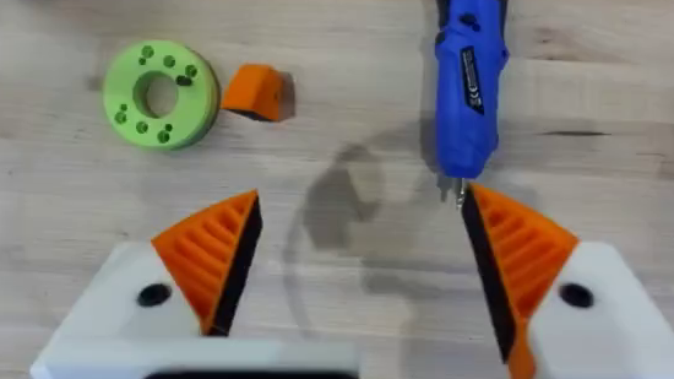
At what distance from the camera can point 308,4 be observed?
0.37m

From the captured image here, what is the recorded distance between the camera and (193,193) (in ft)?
1.26

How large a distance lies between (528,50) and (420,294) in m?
0.22

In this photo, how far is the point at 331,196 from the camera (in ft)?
1.23

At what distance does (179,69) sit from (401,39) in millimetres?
180

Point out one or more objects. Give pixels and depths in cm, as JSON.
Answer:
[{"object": "blue screwdriver", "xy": [469, 72], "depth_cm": 32.0}, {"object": "green disc", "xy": [161, 92], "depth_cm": 37.8}]

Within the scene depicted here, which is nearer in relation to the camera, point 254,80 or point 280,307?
point 254,80

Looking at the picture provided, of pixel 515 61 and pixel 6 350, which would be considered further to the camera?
pixel 6 350

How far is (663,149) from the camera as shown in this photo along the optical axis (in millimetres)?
353

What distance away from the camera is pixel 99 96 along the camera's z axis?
386 millimetres

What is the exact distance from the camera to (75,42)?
0.38 meters

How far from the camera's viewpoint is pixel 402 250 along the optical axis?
1.228ft

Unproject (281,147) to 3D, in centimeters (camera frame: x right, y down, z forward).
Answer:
(-4.7, -3.5, 37.7)

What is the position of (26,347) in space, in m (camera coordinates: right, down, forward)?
(-0.272, 0.138, 0.405)

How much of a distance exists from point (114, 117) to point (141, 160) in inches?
1.63

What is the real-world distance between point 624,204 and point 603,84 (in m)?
0.10

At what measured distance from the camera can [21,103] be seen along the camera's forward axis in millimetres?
391

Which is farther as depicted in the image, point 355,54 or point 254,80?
point 355,54
